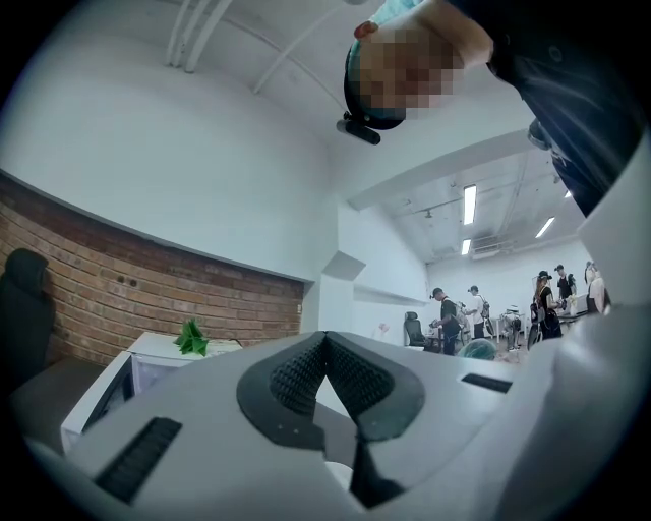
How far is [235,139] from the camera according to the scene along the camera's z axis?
836 mm

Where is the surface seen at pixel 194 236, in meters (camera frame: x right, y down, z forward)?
(-0.630, -0.108, 0.611)

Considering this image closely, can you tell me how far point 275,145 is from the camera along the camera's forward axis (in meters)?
1.11

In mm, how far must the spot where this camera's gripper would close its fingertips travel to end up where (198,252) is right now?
832

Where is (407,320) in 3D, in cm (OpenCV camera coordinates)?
(176.4, 131.6, 294.0)

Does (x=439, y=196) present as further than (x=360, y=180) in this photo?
Yes

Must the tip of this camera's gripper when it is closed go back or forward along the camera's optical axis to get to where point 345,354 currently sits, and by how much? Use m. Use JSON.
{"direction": "back", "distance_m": 0.025}

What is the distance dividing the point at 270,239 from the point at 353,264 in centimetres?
67.1

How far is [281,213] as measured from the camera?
3.390 ft

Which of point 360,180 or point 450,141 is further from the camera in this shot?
point 360,180

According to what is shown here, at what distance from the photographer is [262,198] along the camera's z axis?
3.093 ft

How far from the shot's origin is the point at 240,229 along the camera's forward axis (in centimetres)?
79.7

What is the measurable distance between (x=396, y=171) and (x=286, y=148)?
0.98 m

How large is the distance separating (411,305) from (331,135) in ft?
12.89

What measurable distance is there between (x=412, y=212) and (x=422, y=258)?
272.2 cm

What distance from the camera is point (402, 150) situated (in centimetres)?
103.8

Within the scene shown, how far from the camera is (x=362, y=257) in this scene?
1.28 meters

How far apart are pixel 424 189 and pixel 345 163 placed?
1.82 meters

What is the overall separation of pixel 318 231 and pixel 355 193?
468mm

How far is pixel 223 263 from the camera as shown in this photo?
0.81 m

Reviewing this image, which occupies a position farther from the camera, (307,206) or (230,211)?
(307,206)

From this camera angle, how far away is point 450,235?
3.62 m

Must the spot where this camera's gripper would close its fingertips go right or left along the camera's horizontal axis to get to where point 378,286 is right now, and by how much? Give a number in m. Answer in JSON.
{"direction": "right", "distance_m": 0.670}

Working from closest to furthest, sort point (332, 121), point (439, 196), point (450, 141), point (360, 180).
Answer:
point (450, 141)
point (360, 180)
point (332, 121)
point (439, 196)

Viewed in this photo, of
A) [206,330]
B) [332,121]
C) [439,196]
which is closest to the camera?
[206,330]

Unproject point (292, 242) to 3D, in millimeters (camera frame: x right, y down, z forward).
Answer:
(-228, -113, 1056)

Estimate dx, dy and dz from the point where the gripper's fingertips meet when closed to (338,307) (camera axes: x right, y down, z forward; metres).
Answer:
(0.095, 0.330, 1.055)
